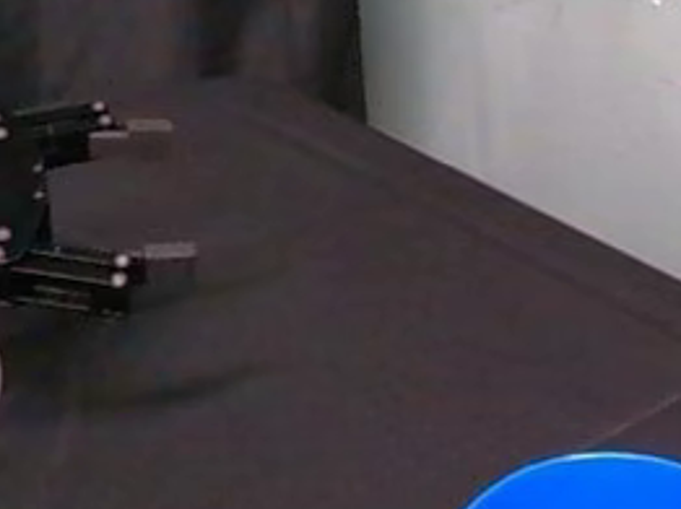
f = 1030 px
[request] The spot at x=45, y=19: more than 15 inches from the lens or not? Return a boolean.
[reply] True
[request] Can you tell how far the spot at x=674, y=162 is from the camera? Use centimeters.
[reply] About 88.9 centimeters.
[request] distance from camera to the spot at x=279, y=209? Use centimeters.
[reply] About 66.3 centimeters.
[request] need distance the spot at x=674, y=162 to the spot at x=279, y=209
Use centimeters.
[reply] About 40.7 centimeters.
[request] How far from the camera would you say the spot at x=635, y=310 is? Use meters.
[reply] About 0.523 meters.
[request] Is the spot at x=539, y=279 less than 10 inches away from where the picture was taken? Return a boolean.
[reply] False
